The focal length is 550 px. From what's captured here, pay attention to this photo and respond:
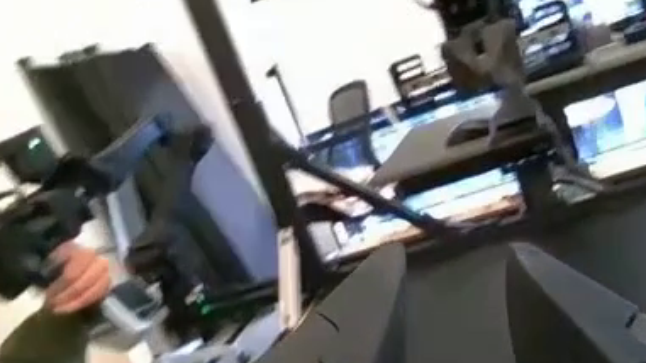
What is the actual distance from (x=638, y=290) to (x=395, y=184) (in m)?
0.69

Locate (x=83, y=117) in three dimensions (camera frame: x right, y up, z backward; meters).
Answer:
(-1.274, 0.348, -3.229)

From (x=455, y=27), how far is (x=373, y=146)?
2580 millimetres

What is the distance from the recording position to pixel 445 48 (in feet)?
1.64

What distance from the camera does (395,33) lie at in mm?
3192

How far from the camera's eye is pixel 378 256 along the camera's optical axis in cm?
9.7

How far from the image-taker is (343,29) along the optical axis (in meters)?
3.25

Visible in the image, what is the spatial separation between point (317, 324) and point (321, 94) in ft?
10.95

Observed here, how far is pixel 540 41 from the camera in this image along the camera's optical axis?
49.7 cm

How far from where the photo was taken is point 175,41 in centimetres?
322.7

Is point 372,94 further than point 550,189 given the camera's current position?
Yes

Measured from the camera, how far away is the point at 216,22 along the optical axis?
2.554 ft

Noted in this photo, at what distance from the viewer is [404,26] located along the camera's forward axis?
3174 millimetres

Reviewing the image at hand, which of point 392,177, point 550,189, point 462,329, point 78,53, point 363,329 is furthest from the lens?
point 78,53

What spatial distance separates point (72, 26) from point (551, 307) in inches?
135.60

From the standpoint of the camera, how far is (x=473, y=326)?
21.87 inches

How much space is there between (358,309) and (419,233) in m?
0.80

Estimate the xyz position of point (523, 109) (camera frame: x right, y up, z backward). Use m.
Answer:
(0.272, 0.098, -0.715)

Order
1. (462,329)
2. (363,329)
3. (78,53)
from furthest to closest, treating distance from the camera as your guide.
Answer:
(78,53)
(462,329)
(363,329)

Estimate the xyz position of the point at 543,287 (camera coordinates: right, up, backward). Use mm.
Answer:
(33, -16, -79)

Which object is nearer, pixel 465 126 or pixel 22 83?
pixel 465 126

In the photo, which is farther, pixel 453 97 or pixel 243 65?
pixel 243 65
